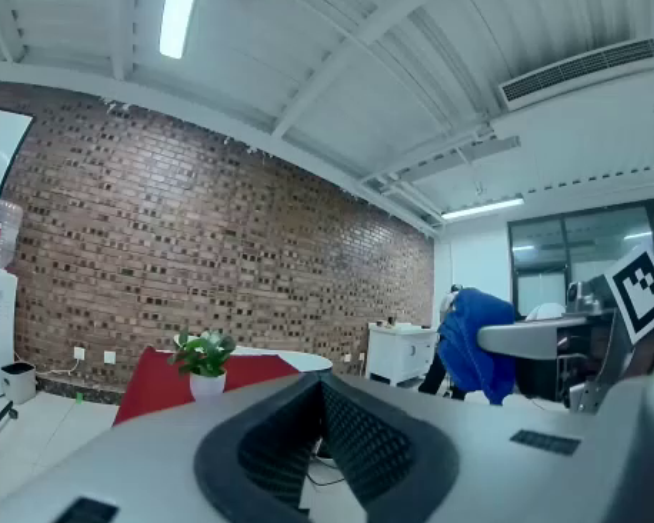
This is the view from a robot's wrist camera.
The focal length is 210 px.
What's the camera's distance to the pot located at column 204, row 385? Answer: 0.54 m
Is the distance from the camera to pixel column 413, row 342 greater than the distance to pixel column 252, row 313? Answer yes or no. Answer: Yes
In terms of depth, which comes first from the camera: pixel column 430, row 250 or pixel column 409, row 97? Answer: Pixel column 409, row 97
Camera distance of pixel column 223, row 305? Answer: 1.92 m
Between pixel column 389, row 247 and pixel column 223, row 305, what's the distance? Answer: 2.69 m
